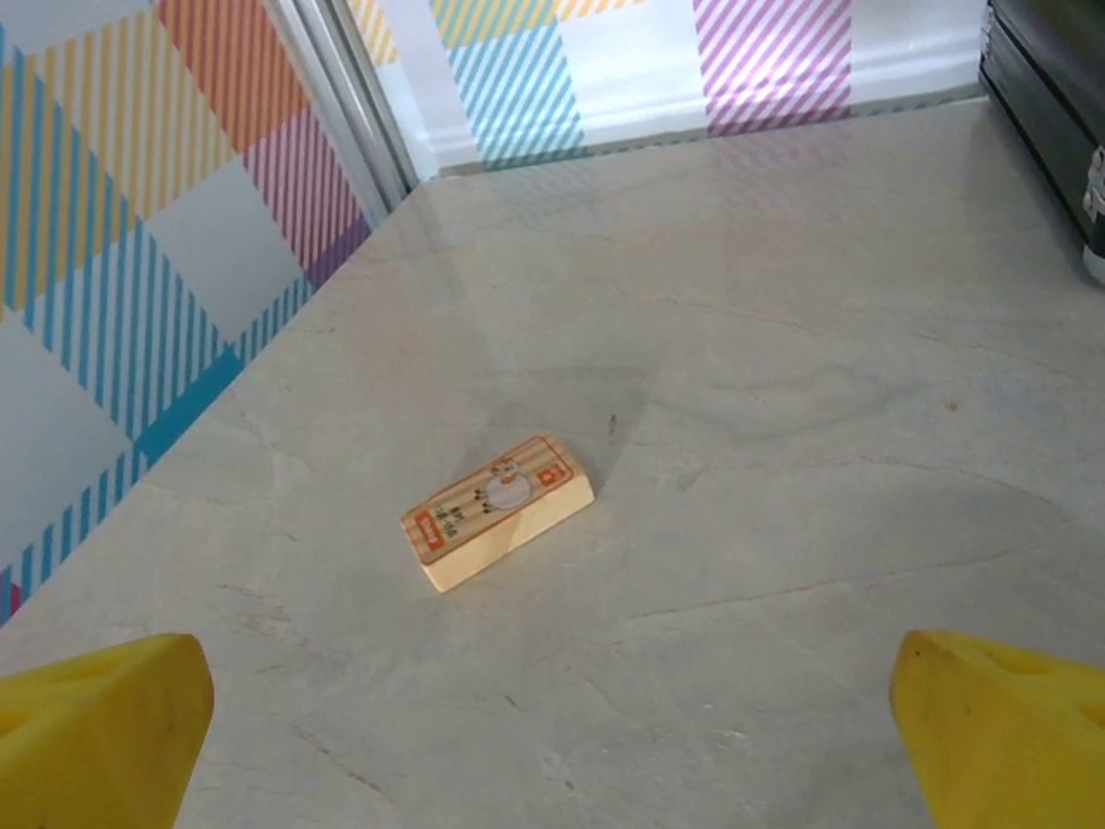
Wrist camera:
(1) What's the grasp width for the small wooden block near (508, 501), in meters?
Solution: Around 0.029 m
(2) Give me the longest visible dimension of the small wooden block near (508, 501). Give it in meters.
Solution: Around 0.059 m
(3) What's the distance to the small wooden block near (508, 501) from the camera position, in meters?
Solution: Around 0.220 m
